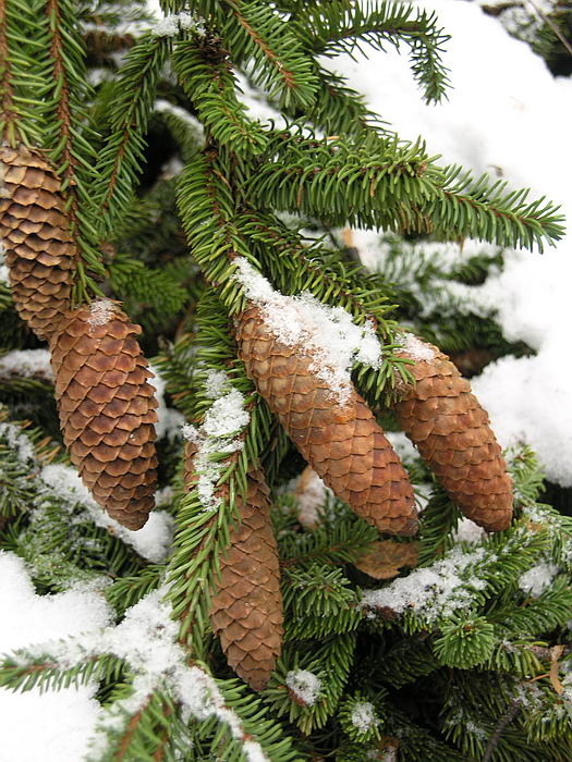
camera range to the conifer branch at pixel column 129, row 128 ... 43.3 cm
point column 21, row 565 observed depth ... 46.4 cm
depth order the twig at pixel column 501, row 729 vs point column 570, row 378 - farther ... point column 570, row 378
